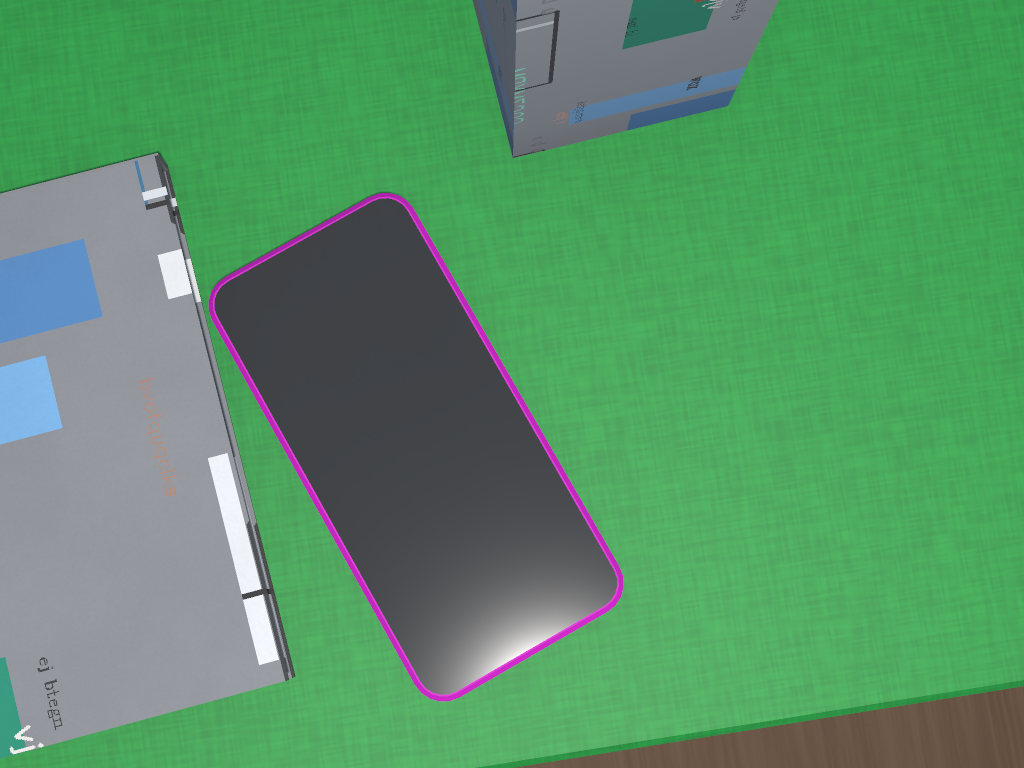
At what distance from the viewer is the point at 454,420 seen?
484 millimetres

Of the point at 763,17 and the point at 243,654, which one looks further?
the point at 243,654

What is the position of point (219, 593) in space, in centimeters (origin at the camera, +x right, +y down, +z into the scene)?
(-8.4, 6.0, 47.1)

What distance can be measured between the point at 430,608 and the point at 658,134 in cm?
16.0

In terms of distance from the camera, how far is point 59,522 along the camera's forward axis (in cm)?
47.3

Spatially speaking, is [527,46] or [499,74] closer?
[527,46]

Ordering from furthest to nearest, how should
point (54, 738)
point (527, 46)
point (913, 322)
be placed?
point (913, 322) → point (54, 738) → point (527, 46)

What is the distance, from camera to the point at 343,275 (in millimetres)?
489

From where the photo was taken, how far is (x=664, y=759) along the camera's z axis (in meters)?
1.286

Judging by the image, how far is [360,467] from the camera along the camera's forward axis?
483mm

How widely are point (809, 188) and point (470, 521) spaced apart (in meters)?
0.145

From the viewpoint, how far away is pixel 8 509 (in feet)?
1.553

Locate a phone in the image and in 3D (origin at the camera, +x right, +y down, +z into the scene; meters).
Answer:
[415, 446], at (-0.028, 0.018, 0.483)

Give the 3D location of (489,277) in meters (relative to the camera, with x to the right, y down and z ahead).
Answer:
(-0.007, -0.032, 0.498)

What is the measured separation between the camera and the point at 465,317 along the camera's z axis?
0.488m

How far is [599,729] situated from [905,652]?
0.094m

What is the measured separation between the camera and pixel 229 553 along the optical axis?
0.472 meters

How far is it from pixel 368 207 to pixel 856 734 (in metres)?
0.918
